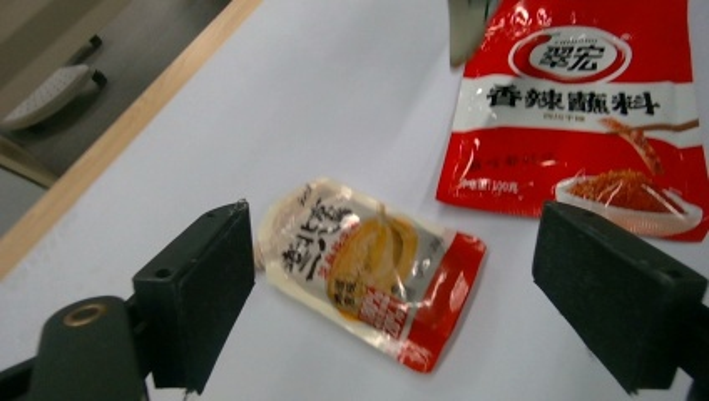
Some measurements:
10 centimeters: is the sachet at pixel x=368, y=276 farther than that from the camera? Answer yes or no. Yes
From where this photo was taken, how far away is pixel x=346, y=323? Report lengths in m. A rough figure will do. 0.23 meters
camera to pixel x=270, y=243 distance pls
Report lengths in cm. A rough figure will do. 27 centimeters
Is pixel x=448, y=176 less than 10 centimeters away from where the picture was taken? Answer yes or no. No
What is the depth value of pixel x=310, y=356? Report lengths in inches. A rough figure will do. 9 inches
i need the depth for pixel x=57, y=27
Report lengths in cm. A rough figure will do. 109 centimeters
